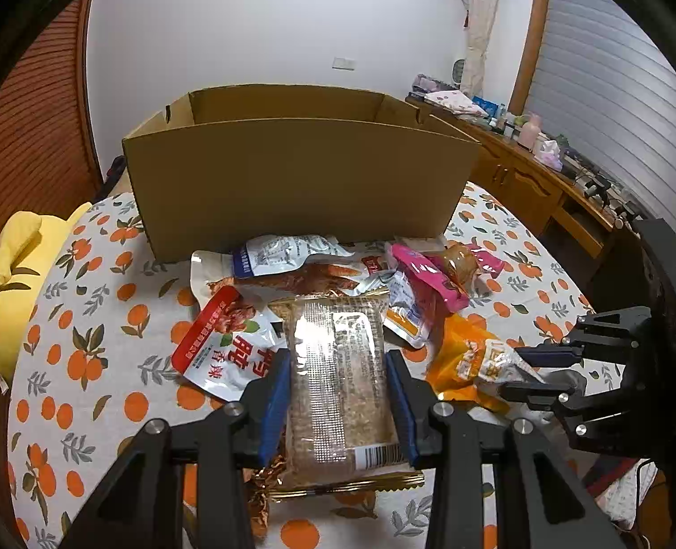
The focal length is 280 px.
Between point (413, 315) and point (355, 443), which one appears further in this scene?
point (413, 315)

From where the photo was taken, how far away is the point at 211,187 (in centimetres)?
17.9

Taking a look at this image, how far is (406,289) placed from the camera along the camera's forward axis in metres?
0.205

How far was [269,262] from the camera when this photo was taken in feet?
0.609

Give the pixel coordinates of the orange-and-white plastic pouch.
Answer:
[472,364]

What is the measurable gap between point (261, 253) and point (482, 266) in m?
0.195

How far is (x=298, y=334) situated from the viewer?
0.387 ft

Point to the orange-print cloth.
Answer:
(76, 346)

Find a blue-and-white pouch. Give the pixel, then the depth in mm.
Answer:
(281,253), 189 mm

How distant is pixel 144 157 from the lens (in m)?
0.143

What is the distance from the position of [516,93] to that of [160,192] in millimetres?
2123

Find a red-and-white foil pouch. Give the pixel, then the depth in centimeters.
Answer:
(223, 341), 15.9 centimeters

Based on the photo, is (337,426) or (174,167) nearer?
(337,426)

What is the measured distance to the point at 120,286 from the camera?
188mm

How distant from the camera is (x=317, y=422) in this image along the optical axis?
97 millimetres

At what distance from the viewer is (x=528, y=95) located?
1.246m

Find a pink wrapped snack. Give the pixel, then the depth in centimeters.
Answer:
(433, 274), 21.1 centimeters

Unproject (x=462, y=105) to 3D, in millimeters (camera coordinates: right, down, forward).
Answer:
(835, -1160, 1458)

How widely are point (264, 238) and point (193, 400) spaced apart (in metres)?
0.131

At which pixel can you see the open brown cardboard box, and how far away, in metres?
[298,180], 0.199 metres

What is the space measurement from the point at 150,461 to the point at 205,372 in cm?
10.8

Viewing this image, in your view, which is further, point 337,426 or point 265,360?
point 265,360

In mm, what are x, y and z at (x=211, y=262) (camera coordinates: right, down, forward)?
(-95, -10, 191)
